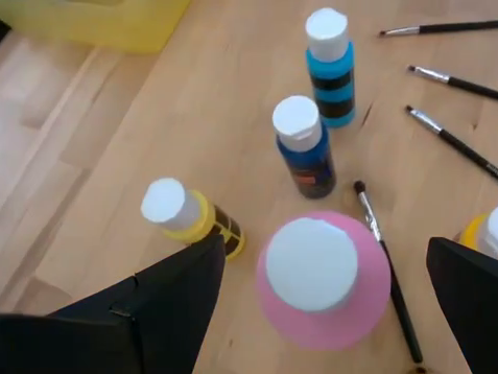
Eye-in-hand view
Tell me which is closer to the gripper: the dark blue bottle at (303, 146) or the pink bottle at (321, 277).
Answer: It's the pink bottle that's closer.
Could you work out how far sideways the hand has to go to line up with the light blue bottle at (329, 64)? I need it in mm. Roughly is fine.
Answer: About 14 millimeters to the right, I think.
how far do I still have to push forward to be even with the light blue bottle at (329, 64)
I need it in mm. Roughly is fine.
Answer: Something like 147 millimeters.
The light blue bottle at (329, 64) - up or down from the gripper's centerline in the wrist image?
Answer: In the picture, up.
